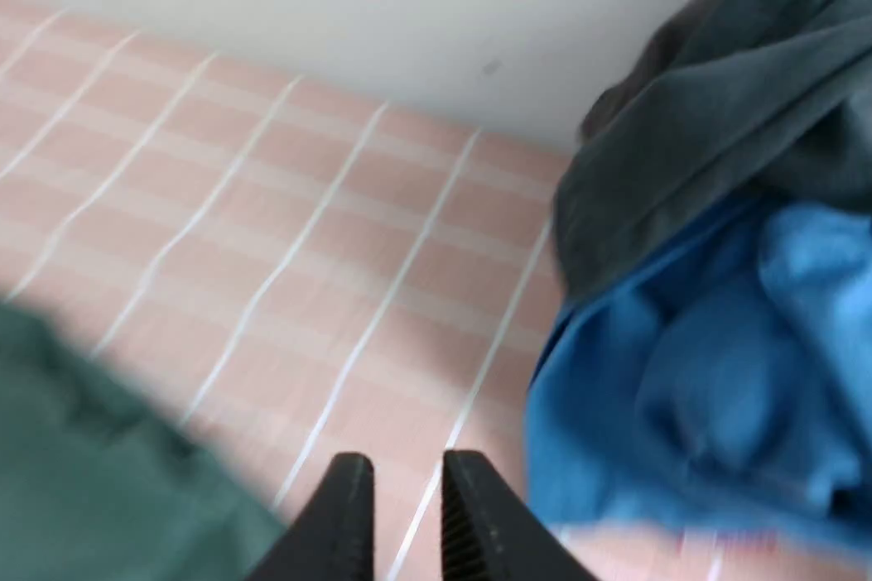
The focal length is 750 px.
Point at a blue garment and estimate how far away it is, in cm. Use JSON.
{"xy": [710, 415], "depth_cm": 20.3}
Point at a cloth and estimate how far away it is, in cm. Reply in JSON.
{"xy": [26, 489], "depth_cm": 25.5}
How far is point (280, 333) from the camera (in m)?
0.294
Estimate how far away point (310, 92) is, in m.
0.363
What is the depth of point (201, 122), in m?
0.354
